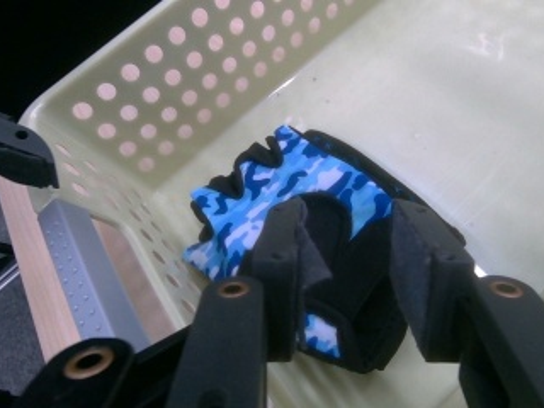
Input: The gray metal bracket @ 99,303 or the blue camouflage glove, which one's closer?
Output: gray metal bracket
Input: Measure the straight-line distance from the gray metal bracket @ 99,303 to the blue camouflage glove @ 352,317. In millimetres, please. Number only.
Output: 85
